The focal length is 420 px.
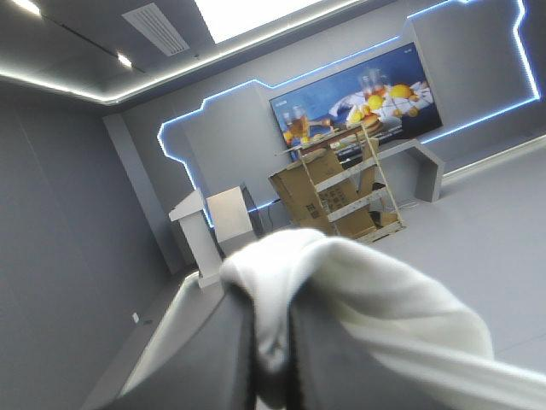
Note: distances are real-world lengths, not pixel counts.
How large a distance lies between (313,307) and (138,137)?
21.396 feet

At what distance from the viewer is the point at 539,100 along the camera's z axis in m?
5.467

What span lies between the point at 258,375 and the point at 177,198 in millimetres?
6336

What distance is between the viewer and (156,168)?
6.288 metres

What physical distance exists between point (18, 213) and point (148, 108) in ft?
10.419

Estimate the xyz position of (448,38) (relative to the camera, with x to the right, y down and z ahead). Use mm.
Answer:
(2306, -1874, 5499)

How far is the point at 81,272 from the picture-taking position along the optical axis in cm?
400.2

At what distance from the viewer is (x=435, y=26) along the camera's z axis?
5507 millimetres

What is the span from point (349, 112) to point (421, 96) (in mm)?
946

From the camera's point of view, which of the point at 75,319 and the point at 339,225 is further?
the point at 339,225

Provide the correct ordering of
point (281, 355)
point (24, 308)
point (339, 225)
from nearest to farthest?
point (281, 355) → point (24, 308) → point (339, 225)

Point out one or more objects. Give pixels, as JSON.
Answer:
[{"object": "white T-shirt", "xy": [358, 291]}]

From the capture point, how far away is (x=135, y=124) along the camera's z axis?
246.29 inches

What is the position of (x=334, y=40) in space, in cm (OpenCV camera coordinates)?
(88.1, -194.3, 573.8)

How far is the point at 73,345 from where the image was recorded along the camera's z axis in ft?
11.491

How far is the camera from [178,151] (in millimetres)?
6219

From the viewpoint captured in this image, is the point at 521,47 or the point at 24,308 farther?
the point at 521,47

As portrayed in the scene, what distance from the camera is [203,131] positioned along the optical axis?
20.097ft
